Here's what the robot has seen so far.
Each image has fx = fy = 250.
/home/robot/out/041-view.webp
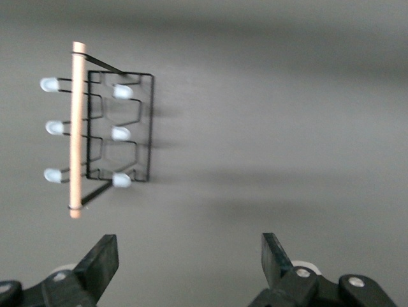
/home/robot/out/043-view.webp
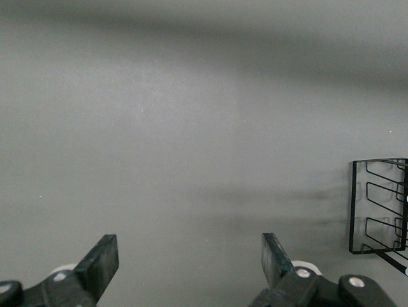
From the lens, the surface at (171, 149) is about 55.8 cm away.
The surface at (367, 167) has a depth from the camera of 57.8 cm.
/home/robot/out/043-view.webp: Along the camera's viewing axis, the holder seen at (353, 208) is 58.5 cm out.
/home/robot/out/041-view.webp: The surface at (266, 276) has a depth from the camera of 13.7 cm.
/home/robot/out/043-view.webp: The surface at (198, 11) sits 53.0 cm from the camera.
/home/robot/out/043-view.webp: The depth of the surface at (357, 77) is 55.7 cm.
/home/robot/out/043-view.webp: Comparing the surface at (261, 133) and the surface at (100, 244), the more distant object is the surface at (261, 133).
